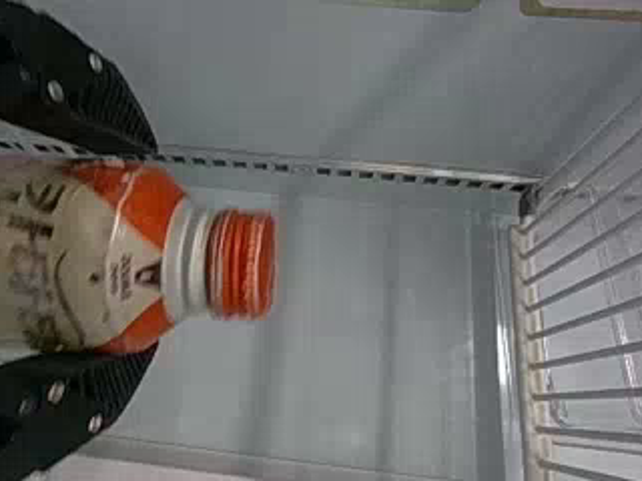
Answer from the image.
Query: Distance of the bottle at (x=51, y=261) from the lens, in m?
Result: Its depth is about 0.129 metres.
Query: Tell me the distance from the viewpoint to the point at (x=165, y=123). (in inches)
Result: 10.4 inches.
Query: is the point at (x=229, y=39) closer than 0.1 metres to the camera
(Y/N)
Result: N
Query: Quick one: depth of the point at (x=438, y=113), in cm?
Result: Close to 23.4 centimetres.
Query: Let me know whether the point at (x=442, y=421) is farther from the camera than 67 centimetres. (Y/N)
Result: N
